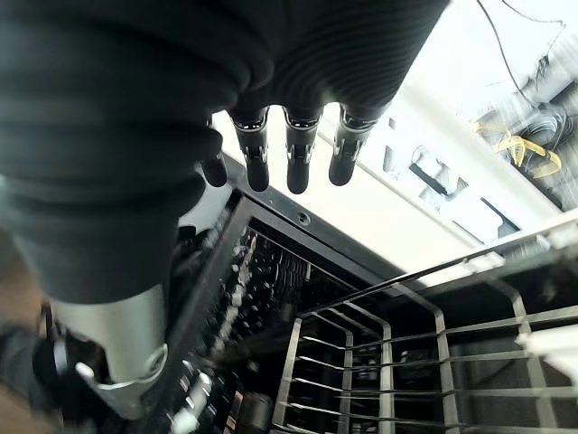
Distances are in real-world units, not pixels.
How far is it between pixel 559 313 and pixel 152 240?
268 mm

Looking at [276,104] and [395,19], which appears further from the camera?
[276,104]

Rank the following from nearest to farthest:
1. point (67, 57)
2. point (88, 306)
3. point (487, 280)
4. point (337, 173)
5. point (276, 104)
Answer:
point (67, 57)
point (88, 306)
point (276, 104)
point (337, 173)
point (487, 280)

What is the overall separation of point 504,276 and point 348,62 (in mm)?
225

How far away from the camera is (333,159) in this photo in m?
0.150

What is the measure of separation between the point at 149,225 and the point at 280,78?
4.9 centimetres

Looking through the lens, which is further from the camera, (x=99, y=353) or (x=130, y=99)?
(x=99, y=353)

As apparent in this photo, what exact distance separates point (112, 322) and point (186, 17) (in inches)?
2.52

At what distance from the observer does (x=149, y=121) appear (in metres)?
0.049

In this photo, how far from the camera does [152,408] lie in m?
0.147

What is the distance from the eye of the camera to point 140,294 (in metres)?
0.069

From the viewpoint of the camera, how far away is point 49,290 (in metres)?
0.061

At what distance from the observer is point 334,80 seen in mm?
75

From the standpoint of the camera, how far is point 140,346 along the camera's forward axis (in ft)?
0.250

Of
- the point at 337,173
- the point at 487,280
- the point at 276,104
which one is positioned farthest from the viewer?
the point at 487,280

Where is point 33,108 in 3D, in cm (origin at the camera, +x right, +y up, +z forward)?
(-3.6, 1.9, 4.3)

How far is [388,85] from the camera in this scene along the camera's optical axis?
80mm

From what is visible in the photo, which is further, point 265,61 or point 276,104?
point 276,104

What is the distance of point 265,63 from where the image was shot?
6.3 cm

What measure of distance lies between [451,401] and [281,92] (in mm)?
259

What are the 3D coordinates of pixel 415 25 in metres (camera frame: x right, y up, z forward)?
(0.029, 0.043, 0.059)

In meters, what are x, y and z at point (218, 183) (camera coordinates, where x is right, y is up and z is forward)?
(-0.034, 0.030, 0.172)

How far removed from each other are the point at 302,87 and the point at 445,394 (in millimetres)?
257
